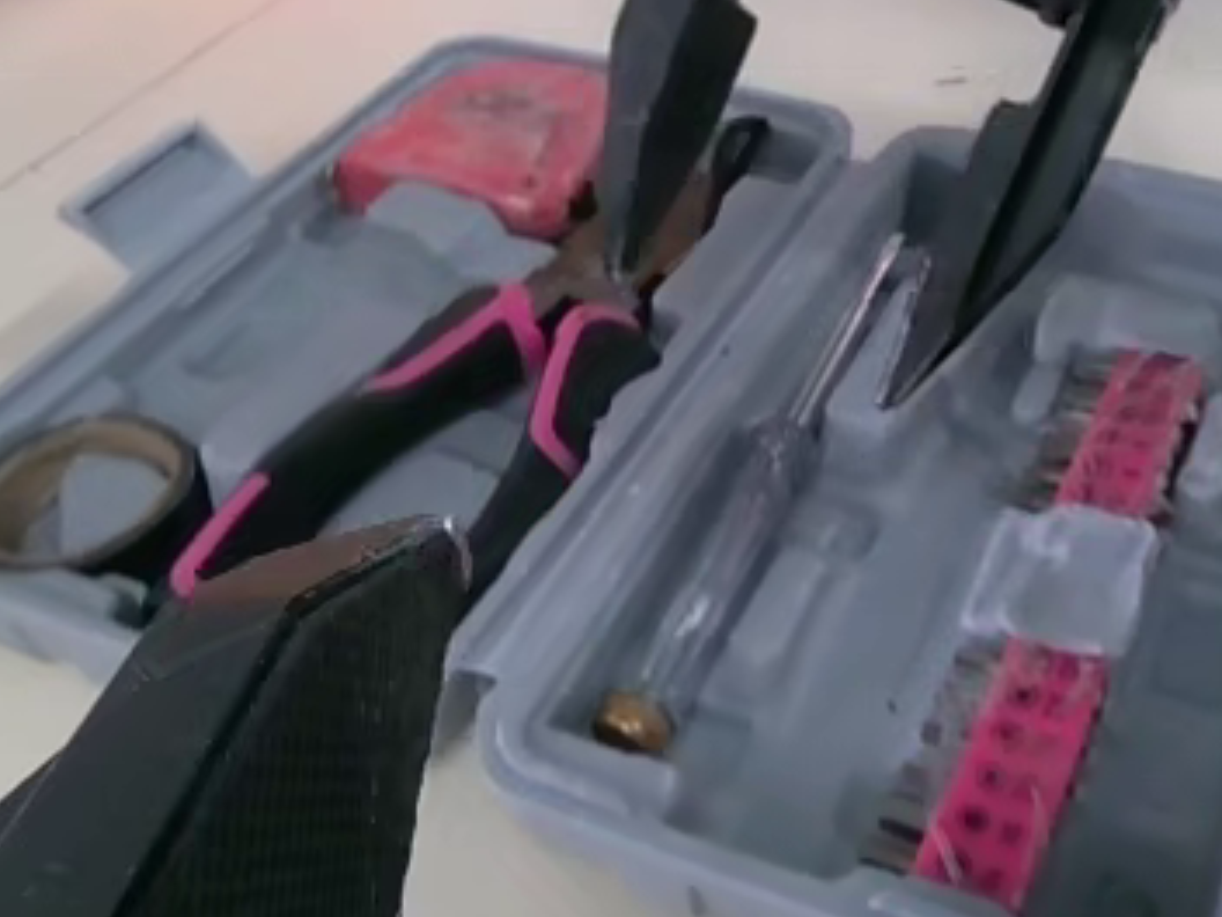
Input: Tell which is farther away: the tape roll or the pink bit strip at (1032, 727).
Output: The tape roll
Input: need width of the pink bit strip at (1032, 727)
Output: Approximately 1.7 centimeters
Input: What's the distance to the pliers at (564, 335) from the camera position?
Output: Approximately 27.4 centimeters
